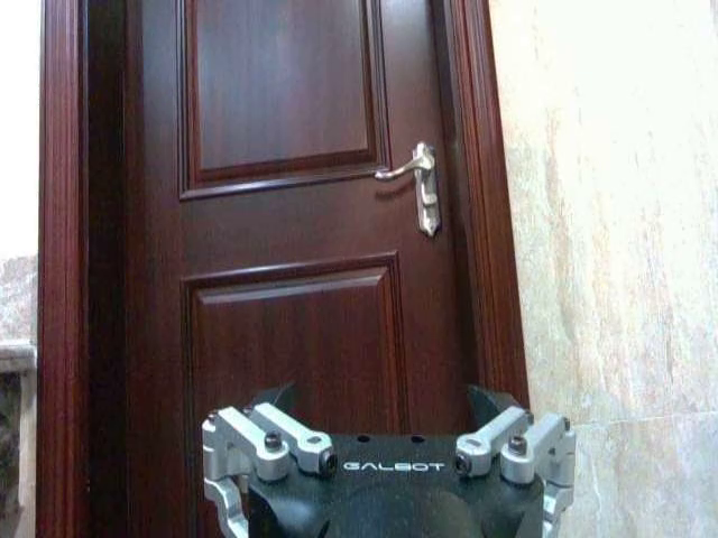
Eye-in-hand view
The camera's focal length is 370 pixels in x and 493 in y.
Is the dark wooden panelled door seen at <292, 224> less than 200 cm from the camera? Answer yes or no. yes
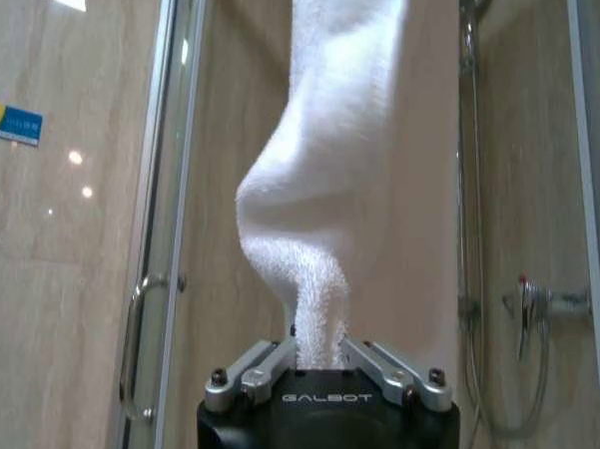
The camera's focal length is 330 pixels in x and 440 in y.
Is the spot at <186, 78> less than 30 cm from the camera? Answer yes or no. no
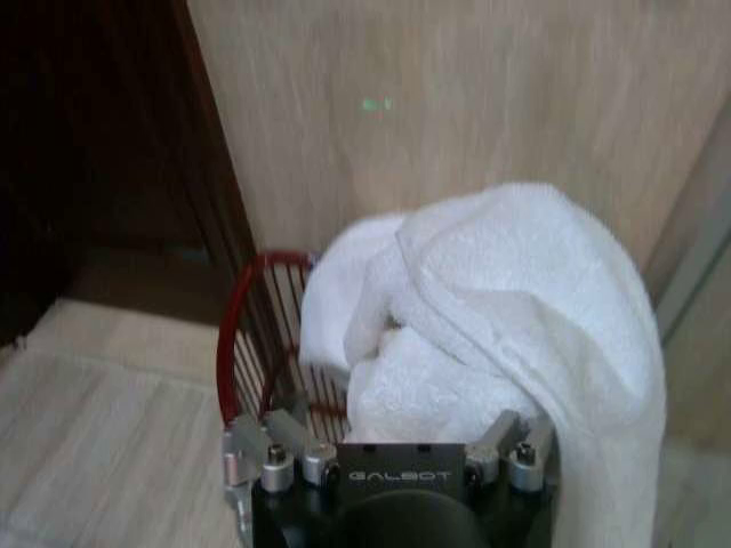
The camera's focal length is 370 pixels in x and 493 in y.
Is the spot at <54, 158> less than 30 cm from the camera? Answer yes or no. no
